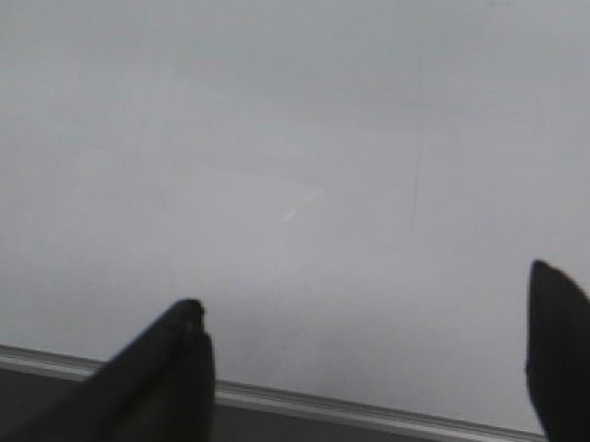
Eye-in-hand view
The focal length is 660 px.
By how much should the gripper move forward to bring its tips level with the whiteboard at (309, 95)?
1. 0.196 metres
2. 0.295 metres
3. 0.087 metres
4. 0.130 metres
1. 0.196 metres
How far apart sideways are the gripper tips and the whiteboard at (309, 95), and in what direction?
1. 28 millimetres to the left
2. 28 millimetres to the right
1. 28 millimetres to the left
